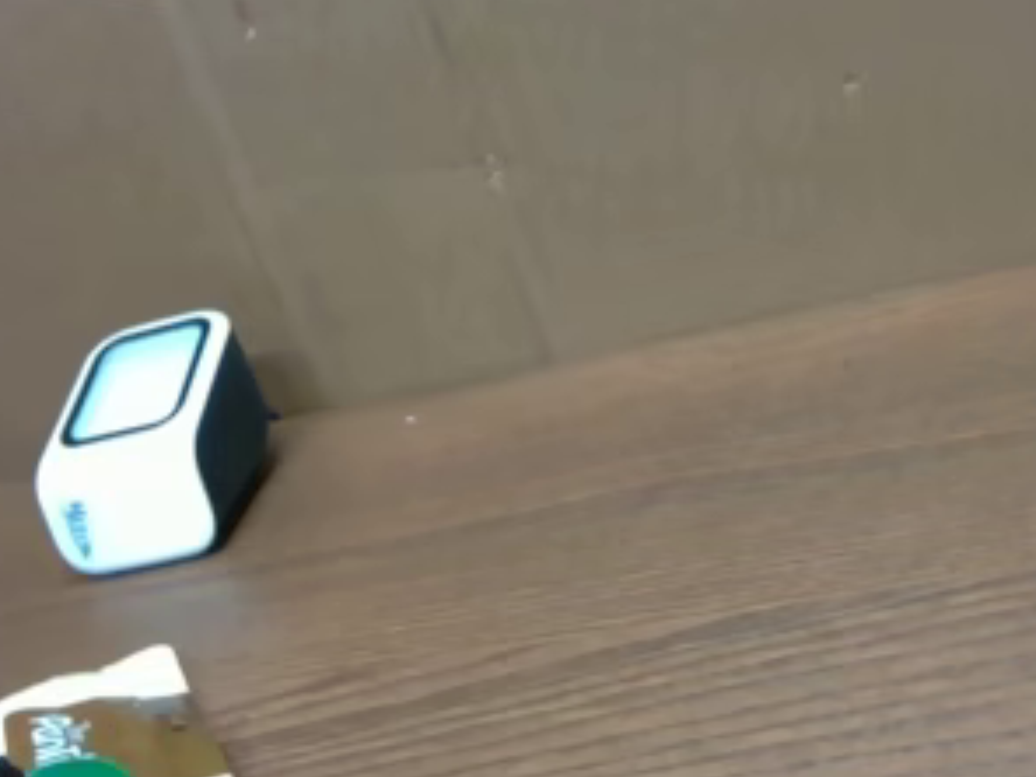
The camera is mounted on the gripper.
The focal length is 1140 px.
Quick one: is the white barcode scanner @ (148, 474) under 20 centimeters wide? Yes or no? Yes.
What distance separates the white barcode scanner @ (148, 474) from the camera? 55 centimeters or so.
